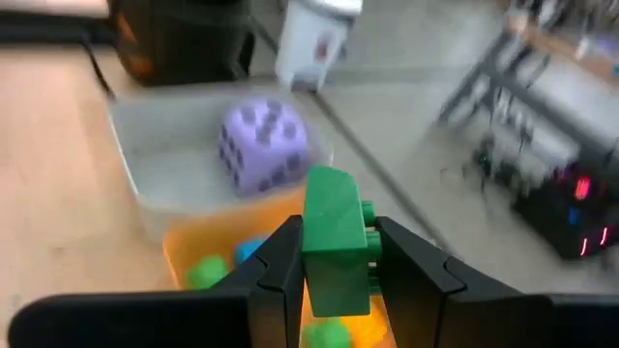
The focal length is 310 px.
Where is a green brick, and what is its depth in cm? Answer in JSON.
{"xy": [333, 237], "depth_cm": 9.5}
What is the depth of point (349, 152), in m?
1.799
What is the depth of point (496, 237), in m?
1.721
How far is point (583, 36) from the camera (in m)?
2.076
